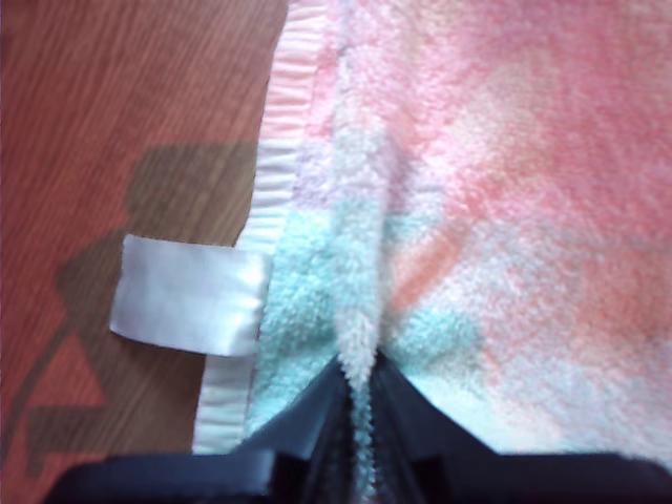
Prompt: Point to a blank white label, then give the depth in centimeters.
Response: 190,294, 13 centimeters

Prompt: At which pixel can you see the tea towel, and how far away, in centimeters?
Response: 505,209, 13 centimeters

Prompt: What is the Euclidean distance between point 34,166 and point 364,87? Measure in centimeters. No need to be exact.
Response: approx 11 centimeters

